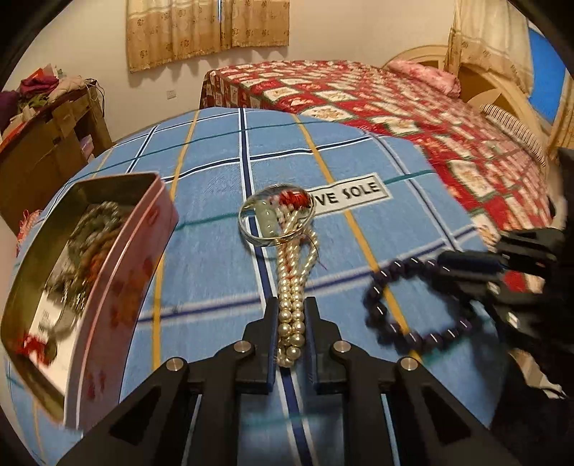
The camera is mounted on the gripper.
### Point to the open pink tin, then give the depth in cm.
(x=108, y=287), 9.6cm

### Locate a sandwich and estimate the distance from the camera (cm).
not in the image

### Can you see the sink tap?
no

